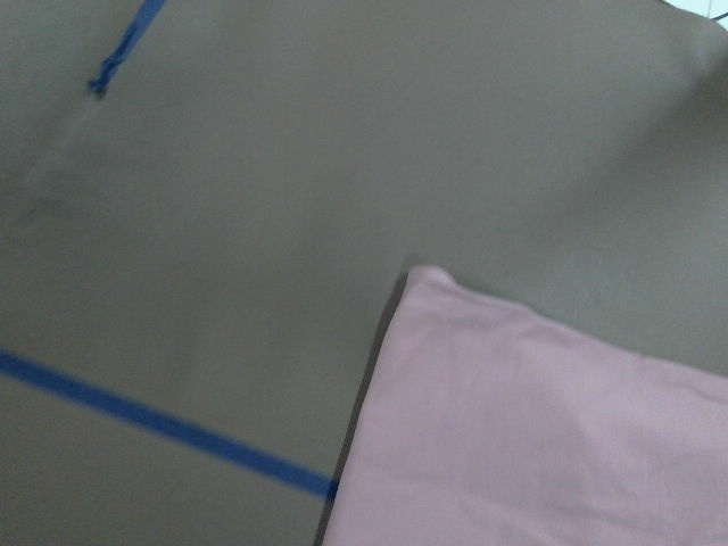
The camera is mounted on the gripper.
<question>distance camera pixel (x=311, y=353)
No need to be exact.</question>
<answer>25 cm</answer>
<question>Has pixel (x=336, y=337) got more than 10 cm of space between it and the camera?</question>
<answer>yes</answer>
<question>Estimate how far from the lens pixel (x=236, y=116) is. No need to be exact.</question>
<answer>28 cm</answer>
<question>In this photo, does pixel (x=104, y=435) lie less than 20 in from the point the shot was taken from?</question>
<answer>yes</answer>
